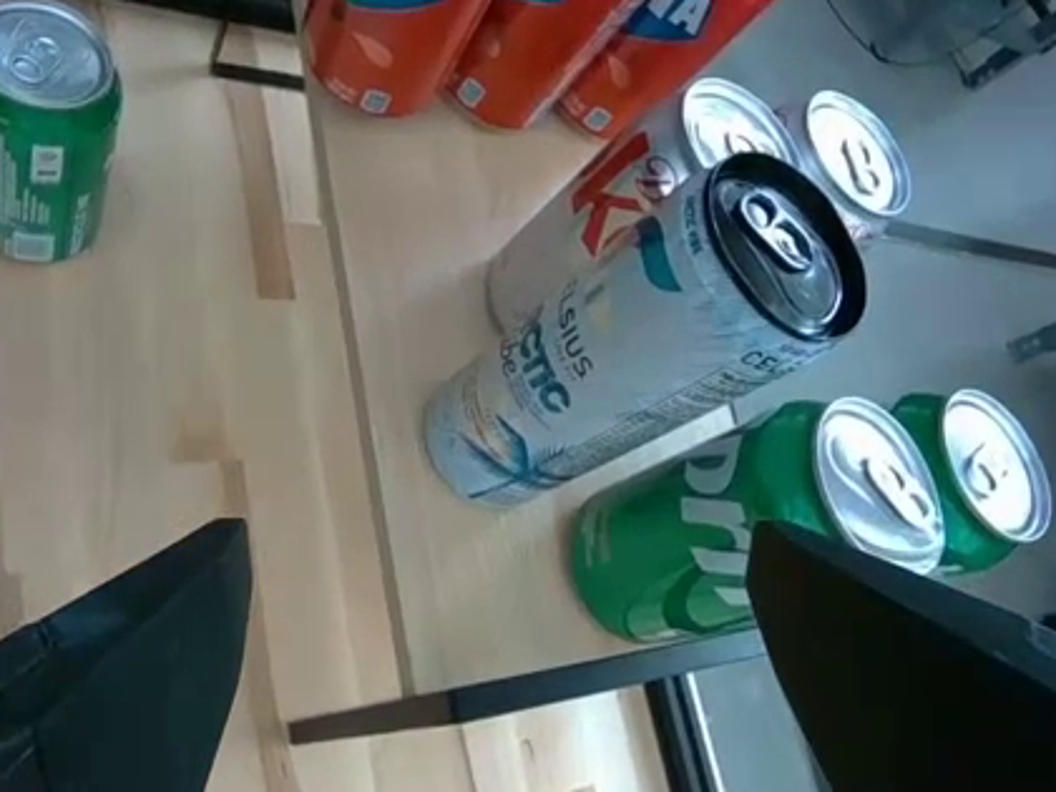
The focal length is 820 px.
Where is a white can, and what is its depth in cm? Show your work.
Pixel: (848, 152)
Edge pixels: (807, 98), (894, 214)
Apparent size = sqrt((894 - 807)**2 + (214 - 98)**2) = 145 px
True size ~ 5.4 cm
Depth = focal length * true size / apparent size = 820 * 5.4 / 145 = 30.5 cm
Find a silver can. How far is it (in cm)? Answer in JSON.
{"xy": [715, 124], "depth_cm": 26.9}
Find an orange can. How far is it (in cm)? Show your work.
Pixel: (385, 23)
Edge pixels: (310, 46), (461, 46)
Apparent size = 461 - 310 = 151 px
True size ~ 6.1 cm
Depth = focal length * true size / apparent size = 820 * 6.1 / 151 = 33.1 cm
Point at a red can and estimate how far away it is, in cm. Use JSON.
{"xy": [665, 56], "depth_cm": 36.9}
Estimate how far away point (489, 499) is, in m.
0.309
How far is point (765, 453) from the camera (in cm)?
24.8
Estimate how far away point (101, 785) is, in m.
0.067
